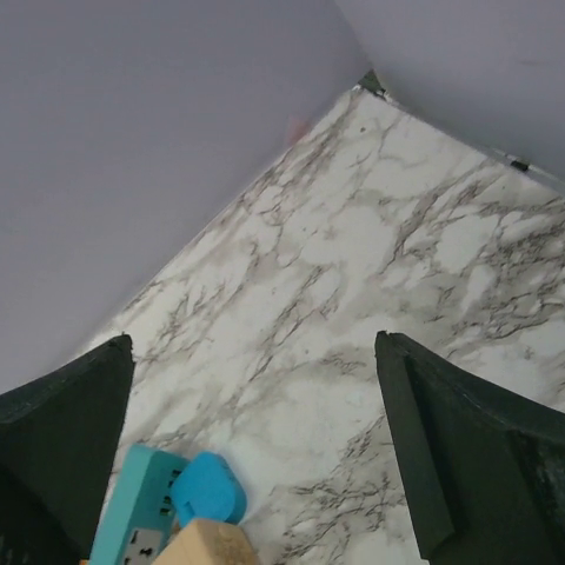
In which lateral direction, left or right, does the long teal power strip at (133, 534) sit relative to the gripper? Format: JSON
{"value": "left"}
